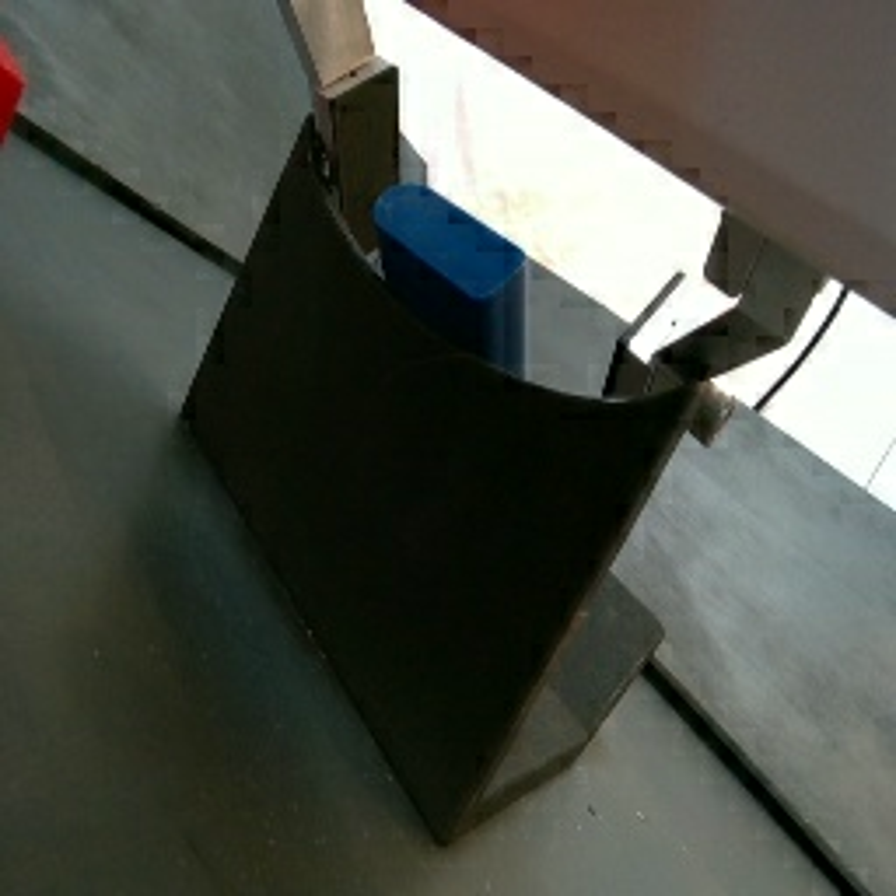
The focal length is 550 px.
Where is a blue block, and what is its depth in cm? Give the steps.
Position in the image: (463, 278)
Opposite edges: (376, 221), (524, 320)
Span in pixels = sqrt((524 - 376)^2 + (320 - 221)^2) = 178 px
Actual span: about 3.8 cm
Depth = focal length * actual span / span in pixels = 550 * 3.8 / 178 = 11.7 cm
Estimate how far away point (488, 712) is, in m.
0.100
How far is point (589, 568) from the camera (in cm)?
9.4
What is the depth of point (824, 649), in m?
0.296
